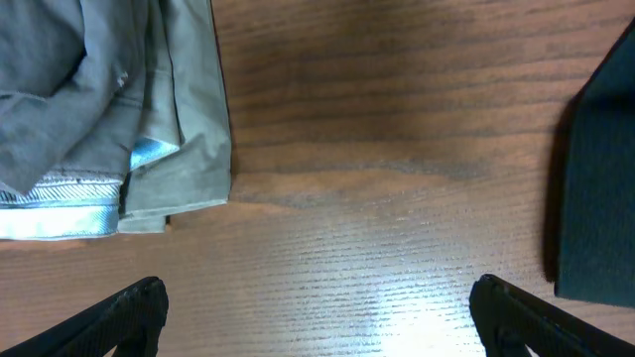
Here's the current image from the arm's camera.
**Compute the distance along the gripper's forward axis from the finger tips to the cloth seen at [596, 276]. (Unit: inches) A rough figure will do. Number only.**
2

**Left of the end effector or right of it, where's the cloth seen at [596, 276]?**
right

